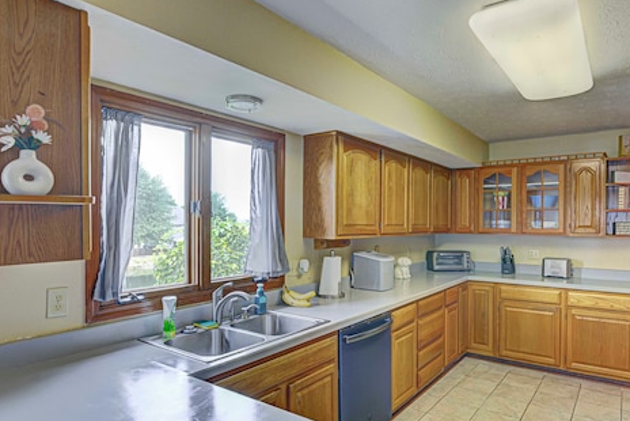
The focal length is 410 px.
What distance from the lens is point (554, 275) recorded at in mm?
3870

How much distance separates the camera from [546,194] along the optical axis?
395 cm

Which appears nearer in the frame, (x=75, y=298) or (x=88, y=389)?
(x=88, y=389)

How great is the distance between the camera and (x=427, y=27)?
1.90 meters

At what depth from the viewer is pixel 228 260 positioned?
2.59 m

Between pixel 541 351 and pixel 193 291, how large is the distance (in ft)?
10.4

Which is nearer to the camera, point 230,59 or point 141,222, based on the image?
point 230,59

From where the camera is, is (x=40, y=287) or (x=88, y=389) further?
(x=40, y=287)

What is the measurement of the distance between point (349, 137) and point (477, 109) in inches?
43.0

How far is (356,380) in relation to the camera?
2397 mm

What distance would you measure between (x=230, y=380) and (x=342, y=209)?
1.45 metres

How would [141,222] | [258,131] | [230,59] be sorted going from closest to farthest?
[230,59] < [141,222] < [258,131]

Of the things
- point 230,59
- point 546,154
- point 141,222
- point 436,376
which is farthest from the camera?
point 546,154

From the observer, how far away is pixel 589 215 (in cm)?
367

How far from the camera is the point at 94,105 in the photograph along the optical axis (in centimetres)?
191

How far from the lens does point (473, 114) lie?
335 centimetres

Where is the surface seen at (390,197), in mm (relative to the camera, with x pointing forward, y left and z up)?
(3363, -627, 101)

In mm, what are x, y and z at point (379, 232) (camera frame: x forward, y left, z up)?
(3201, -513, -180)

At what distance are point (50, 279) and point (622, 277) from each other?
175 inches

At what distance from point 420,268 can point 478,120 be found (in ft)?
5.68

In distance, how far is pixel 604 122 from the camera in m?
3.54

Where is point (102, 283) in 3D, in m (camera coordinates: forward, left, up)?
(1.86, 0.93, -0.32)

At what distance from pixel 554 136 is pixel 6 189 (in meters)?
4.47
